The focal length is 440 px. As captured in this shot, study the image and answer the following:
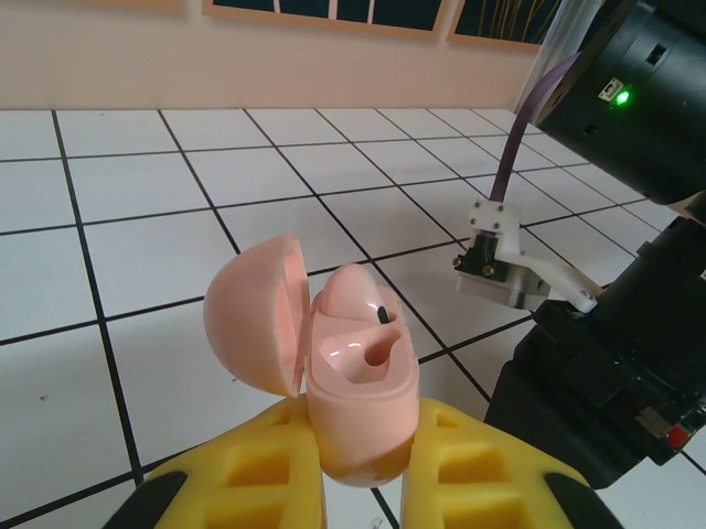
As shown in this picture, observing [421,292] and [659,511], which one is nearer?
[659,511]

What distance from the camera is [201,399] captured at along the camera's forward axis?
0.24 metres

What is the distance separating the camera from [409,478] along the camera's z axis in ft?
0.20

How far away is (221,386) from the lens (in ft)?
0.81

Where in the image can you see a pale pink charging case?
(356, 380)

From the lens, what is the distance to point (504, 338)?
0.33 m

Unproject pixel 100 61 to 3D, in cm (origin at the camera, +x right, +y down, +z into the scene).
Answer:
(-25.0, -20.6, 43.2)

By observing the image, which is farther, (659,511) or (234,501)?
(659,511)

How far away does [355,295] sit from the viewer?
9.1cm

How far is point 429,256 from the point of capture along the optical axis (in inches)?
15.21

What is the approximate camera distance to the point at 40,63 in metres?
0.41

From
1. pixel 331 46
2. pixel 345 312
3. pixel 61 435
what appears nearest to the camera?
pixel 345 312

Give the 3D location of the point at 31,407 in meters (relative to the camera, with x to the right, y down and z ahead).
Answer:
(-0.158, 0.070, 0.214)

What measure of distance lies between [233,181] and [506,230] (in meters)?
0.28

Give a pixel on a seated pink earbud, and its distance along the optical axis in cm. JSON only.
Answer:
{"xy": [351, 292], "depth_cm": 9.2}

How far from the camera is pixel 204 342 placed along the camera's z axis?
26.6cm

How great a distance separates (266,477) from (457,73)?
2.365ft

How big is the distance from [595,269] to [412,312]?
0.745 feet

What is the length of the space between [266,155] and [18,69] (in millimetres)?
238
